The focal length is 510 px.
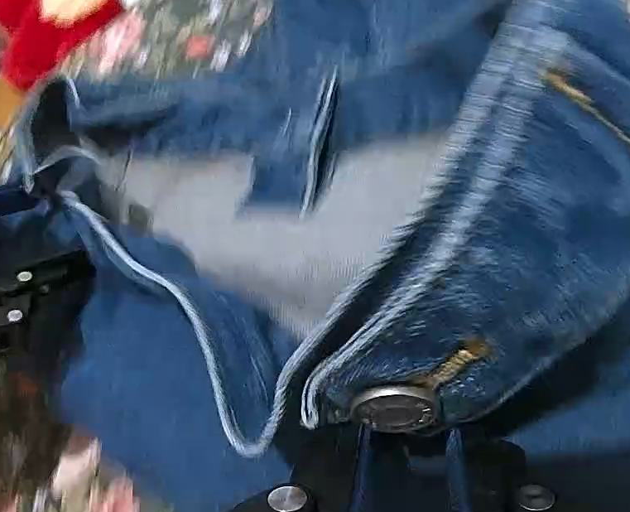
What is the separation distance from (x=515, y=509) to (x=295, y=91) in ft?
0.738

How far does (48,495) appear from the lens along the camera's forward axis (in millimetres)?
258

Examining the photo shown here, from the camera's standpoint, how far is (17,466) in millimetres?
290

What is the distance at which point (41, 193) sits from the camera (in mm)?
257

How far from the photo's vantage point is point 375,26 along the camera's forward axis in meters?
0.241

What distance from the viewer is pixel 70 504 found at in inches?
9.53

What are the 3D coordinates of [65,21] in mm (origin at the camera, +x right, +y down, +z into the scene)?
(-310, -274, 512)

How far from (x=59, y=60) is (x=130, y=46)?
211mm

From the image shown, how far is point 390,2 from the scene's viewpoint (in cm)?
23.3

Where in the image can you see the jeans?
[573,206]

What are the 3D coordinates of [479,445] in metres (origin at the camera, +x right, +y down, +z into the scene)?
(0.030, 0.036, 0.088)

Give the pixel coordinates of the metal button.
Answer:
(396, 408)

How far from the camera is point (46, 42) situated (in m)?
0.515

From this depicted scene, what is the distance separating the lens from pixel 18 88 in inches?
20.89
